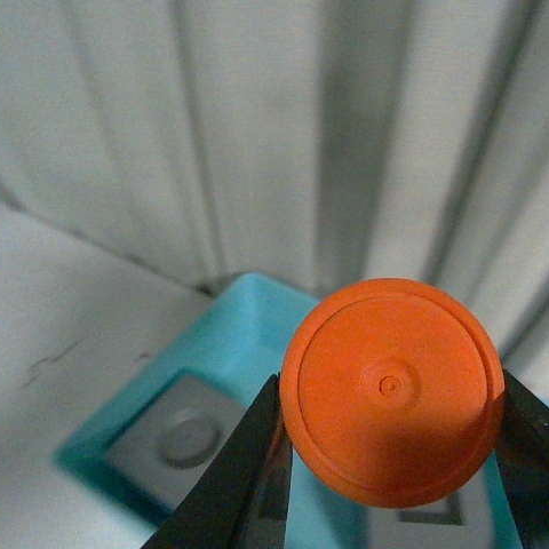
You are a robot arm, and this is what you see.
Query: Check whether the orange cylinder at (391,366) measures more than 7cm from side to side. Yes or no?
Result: no
